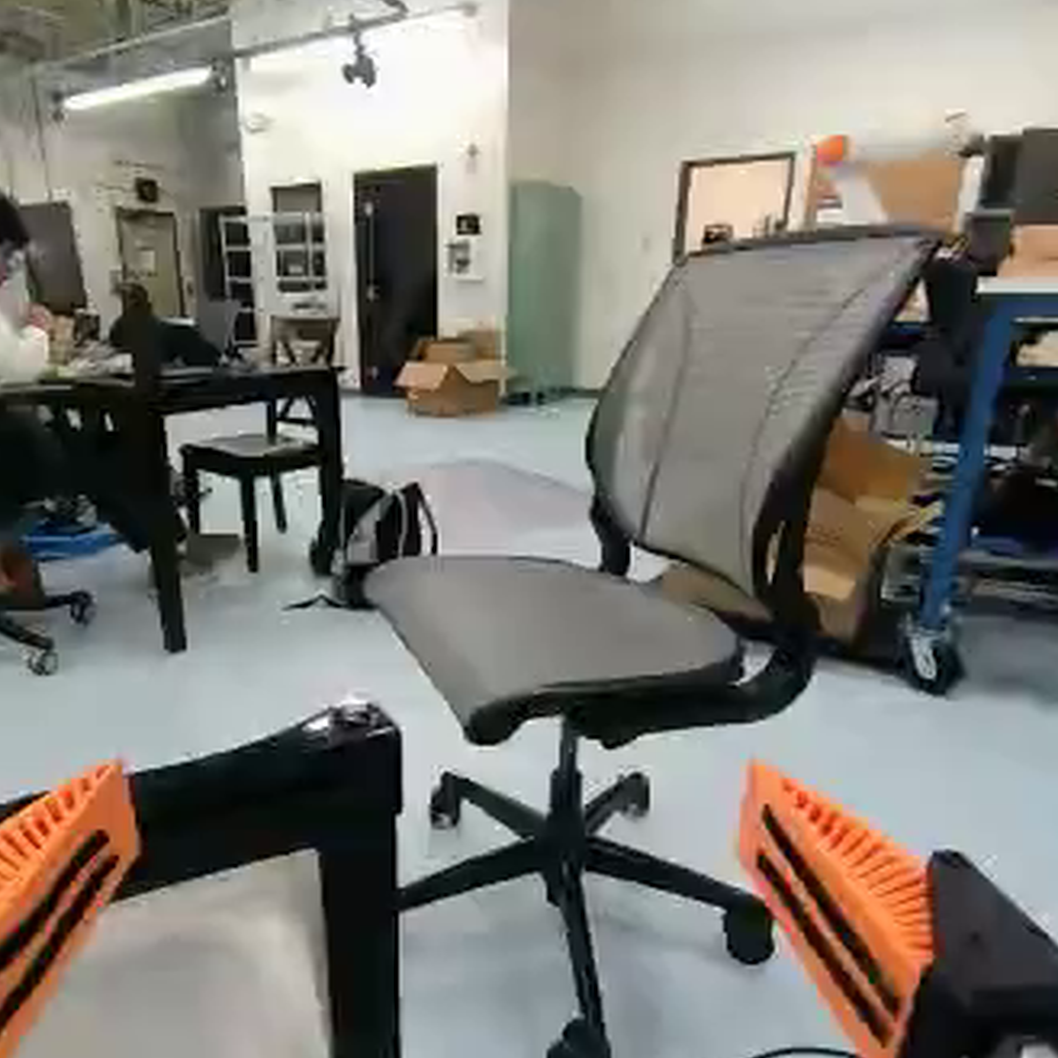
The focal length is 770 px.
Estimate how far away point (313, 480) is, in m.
4.051
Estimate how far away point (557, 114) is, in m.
6.139
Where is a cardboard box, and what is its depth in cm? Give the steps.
Location: (458, 371)
Edges: (400, 386), (504, 366)
Size in the image = √((504 - 400)² + (386 - 366)²) = 106 px
Actual size ≈ 83.8 cm
Depth = focal length · actual size / size in the image = 770 · 83.8 / 106 = 608.7 cm
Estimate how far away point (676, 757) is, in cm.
173.3
